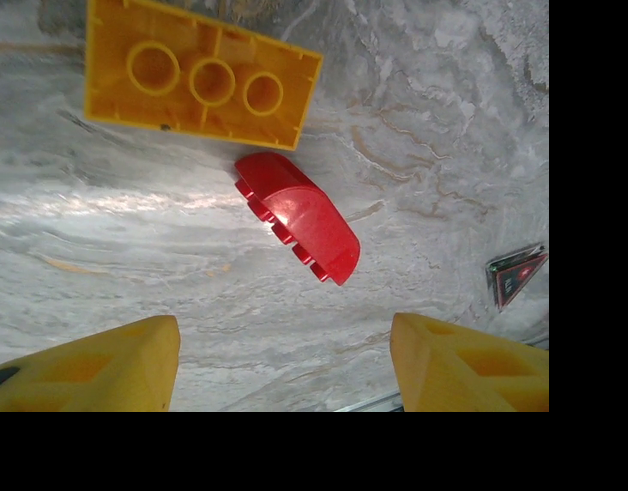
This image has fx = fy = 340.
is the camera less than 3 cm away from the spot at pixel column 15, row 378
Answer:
nope
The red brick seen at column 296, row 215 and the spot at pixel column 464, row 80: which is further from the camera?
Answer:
the spot at pixel column 464, row 80
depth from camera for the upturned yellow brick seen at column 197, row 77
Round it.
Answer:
10 cm
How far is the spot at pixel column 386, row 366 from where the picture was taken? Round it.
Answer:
28 cm
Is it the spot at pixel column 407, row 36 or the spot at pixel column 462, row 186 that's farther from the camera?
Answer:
the spot at pixel column 462, row 186
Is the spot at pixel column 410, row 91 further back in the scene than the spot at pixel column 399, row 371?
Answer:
yep
